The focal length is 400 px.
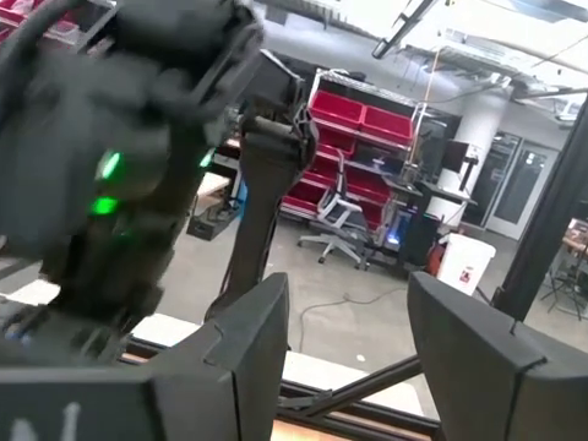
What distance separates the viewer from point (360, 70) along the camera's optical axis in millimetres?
4757

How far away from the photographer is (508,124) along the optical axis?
15.835 ft

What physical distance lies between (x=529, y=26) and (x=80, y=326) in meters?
5.244

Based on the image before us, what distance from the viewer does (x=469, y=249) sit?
11.961 feet

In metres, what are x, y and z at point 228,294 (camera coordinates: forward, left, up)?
(0.544, 0.088, -0.101)

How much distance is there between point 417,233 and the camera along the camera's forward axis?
3.950 metres

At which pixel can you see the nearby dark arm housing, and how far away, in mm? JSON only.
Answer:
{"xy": [93, 161], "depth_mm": 155}

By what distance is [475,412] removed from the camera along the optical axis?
69 mm

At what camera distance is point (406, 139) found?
14.106 feet

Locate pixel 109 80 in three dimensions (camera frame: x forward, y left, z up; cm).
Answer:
(16.7, 7.6, 5.8)

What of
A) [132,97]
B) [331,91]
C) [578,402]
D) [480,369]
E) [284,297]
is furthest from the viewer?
[331,91]

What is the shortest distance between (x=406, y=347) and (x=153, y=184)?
2.795 m

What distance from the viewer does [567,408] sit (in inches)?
1.84

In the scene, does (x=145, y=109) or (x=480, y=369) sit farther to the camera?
(x=145, y=109)

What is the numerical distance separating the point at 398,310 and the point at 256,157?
3.061 metres

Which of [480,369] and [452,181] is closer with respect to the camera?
[480,369]

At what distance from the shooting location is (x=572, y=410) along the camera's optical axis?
0.046m

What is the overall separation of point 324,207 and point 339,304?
1.384 meters
